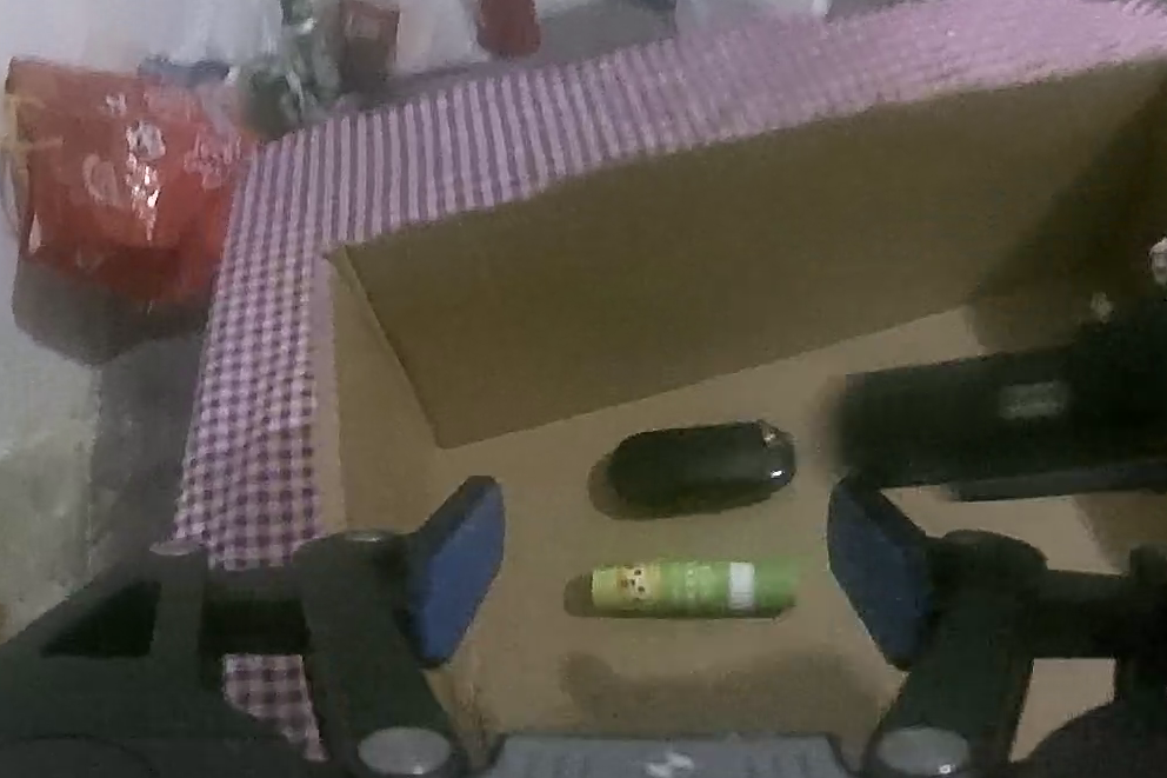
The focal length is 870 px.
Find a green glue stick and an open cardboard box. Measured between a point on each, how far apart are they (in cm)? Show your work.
Green glue stick: at (694, 589), depth: about 26.9 cm
Open cardboard box: at (659, 241), depth: about 28.1 cm
Offset in the image plane: about 11.2 cm
Depth offset = 28.1 - 26.9 = 1.2 cm
Distance = sqrt(offset in the image plane^2 + depth offset^2) = sqrt(11.2^2 + 1.2^2) = 11.3 cm
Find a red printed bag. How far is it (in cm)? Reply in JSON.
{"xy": [105, 183], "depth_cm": 75.5}
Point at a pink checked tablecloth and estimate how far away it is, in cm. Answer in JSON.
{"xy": [565, 124], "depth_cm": 44.6}
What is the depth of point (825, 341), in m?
0.345
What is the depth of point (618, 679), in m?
0.260
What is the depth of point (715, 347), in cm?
32.6
